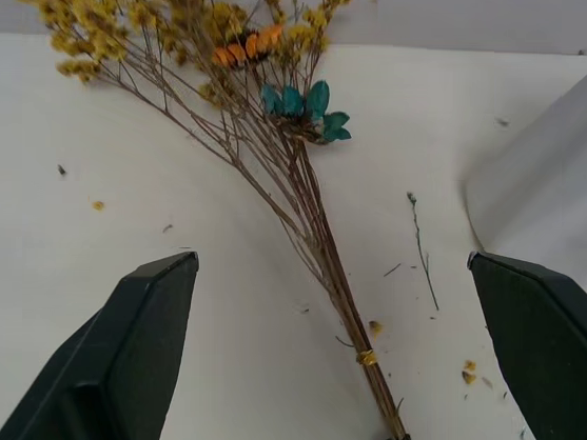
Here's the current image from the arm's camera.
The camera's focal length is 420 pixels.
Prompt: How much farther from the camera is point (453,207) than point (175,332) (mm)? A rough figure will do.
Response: 149

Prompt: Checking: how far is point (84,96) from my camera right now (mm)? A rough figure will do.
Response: 251

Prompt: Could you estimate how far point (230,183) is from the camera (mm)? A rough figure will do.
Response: 229

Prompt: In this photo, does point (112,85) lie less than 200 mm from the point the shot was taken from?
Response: no

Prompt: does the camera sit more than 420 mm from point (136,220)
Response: no

